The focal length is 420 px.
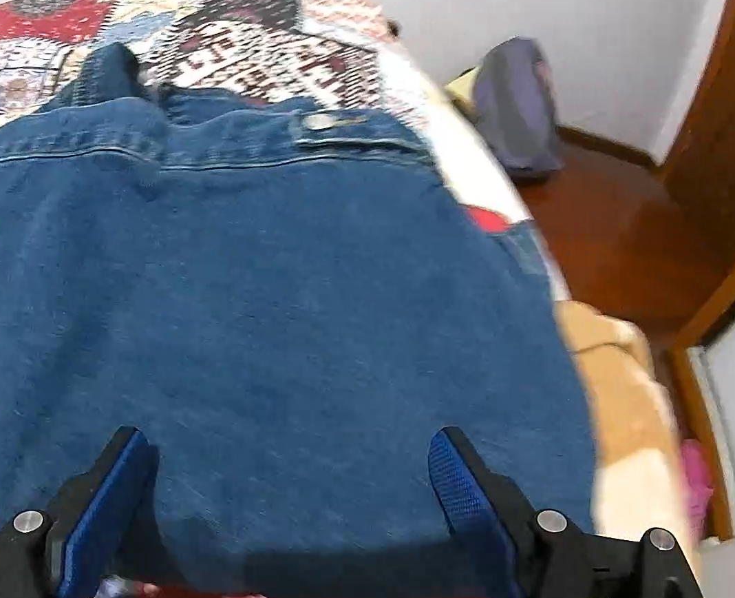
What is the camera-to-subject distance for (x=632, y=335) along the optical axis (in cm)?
25.0

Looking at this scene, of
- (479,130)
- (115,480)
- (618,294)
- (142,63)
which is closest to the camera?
(115,480)

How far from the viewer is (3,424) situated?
9.2cm

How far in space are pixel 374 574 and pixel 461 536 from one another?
32mm

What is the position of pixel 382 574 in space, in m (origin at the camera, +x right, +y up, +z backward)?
(0.008, -0.077, -0.102)

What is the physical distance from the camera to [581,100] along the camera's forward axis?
1.402m

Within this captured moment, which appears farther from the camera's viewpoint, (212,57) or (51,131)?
(212,57)

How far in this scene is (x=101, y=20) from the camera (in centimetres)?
42.4

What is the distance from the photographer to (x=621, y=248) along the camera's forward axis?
3.843ft

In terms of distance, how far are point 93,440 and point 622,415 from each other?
0.233m

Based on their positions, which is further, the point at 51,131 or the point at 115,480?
the point at 51,131

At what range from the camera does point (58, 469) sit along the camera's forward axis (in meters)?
0.093

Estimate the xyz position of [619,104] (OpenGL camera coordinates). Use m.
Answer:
(1.079, 0.796, -1.401)

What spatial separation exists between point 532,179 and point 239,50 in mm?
1108

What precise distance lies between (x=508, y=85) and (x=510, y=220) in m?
1.049

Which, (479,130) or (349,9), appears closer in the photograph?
(349,9)

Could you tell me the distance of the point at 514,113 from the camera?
3.813ft

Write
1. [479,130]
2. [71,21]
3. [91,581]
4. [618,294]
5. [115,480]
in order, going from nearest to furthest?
[91,581] < [115,480] < [71,21] < [618,294] < [479,130]

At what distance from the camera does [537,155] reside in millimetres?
1181

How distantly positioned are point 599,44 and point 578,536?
1726 millimetres

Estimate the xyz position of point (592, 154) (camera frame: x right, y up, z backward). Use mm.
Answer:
(967, 599, -1531)

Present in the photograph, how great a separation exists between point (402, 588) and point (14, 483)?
0.399ft

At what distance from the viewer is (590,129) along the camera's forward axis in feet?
4.949
